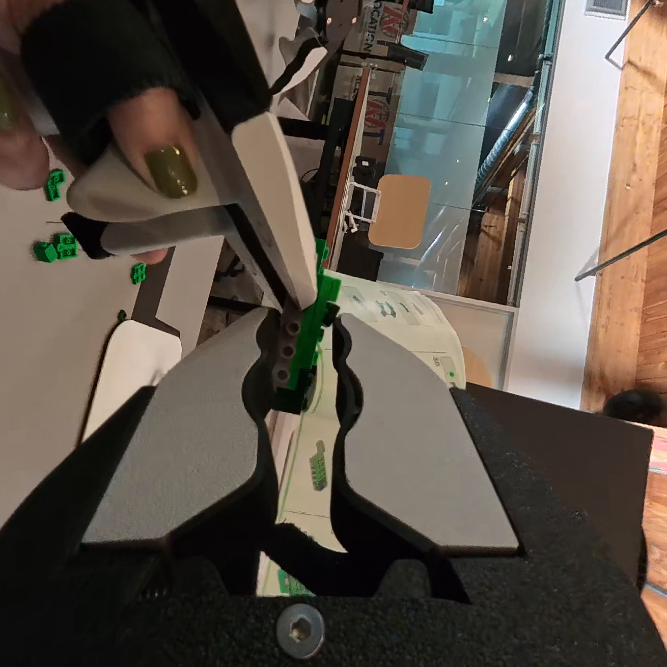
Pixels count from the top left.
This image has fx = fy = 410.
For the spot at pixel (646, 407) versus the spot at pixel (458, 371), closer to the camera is the spot at pixel (458, 371).
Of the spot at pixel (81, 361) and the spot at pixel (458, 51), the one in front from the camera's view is the spot at pixel (81, 361).
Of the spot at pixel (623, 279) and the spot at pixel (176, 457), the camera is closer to the spot at pixel (176, 457).
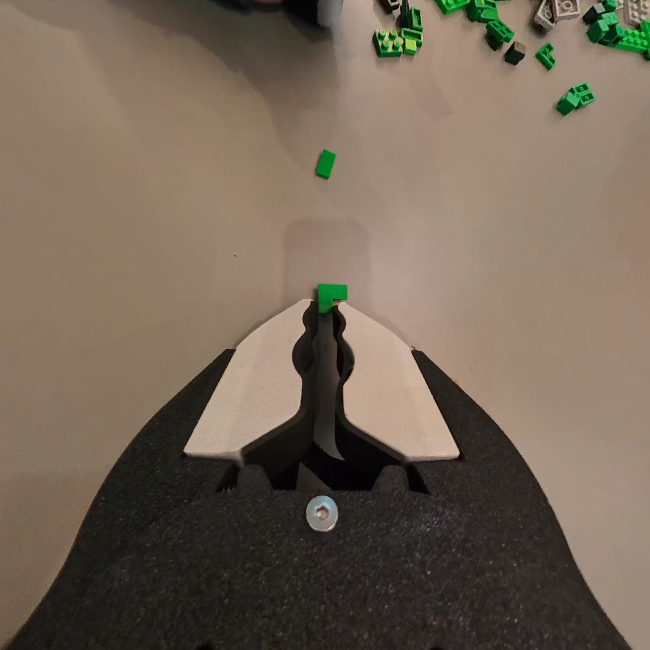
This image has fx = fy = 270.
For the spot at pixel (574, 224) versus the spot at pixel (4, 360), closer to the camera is the spot at pixel (4, 360).
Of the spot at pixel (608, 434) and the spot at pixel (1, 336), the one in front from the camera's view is the spot at pixel (1, 336).
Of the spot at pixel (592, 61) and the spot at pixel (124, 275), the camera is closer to the spot at pixel (124, 275).
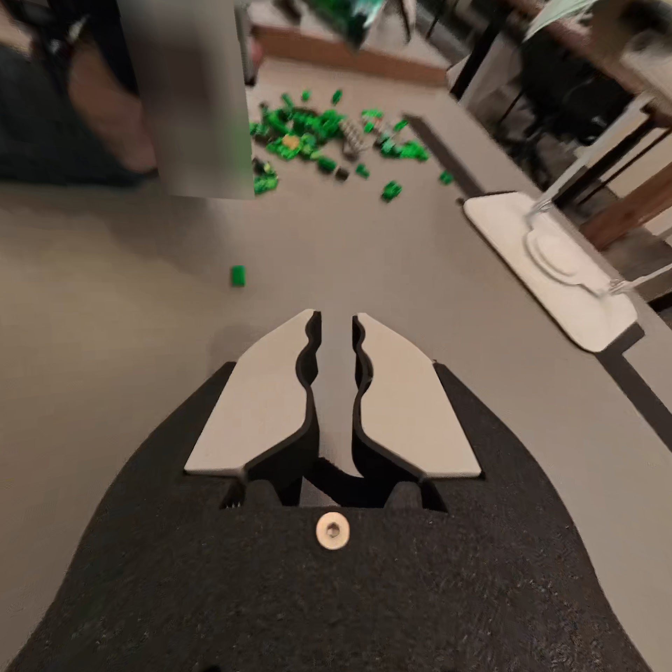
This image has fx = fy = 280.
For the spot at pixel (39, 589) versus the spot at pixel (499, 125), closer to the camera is the spot at pixel (39, 589).
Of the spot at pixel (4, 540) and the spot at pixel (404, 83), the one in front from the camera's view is the spot at pixel (4, 540).
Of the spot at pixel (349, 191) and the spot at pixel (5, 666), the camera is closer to the spot at pixel (5, 666).
